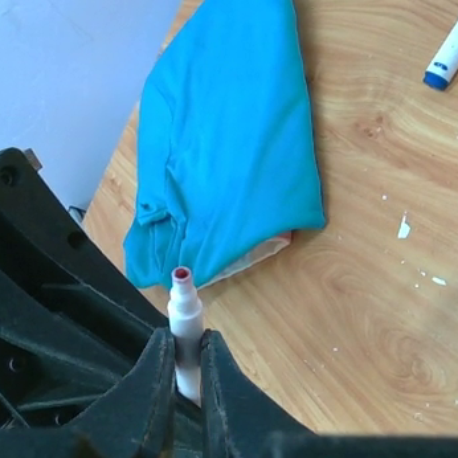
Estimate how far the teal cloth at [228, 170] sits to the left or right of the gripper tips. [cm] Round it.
Estimate: 4 cm right.
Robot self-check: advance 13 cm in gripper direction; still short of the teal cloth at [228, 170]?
Yes.
